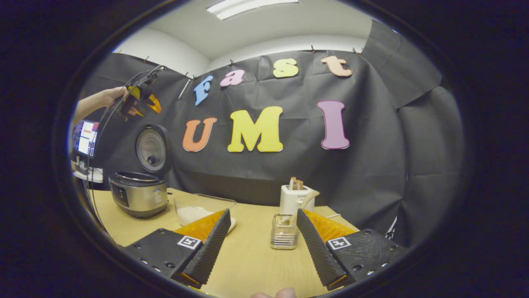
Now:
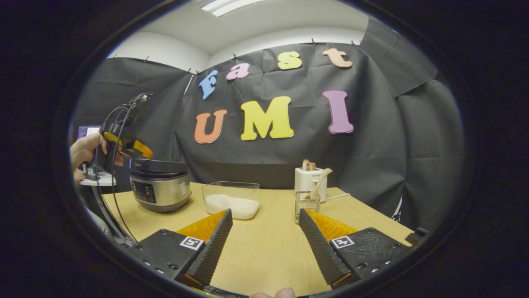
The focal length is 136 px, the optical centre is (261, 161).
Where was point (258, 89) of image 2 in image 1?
[250, 98]
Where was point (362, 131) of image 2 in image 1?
[358, 147]
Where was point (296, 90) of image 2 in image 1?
[289, 99]
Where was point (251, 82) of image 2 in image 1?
[244, 90]
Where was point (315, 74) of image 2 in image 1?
[311, 83]
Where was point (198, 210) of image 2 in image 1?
[173, 219]
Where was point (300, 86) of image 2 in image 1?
[294, 96]
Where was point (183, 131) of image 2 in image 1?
[172, 137]
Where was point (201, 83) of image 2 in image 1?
[195, 89]
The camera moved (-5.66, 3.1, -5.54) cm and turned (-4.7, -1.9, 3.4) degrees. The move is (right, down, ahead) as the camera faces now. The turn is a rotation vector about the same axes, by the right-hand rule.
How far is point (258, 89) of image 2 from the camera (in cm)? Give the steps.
In image 1: (250, 98)
Lens distortion: too large to triangulate
Estimated depth ≈ 85.6 cm
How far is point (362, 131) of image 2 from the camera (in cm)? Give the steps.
In image 1: (358, 147)
Lens distortion: too large to triangulate
Estimated depth ≈ 61.8 cm
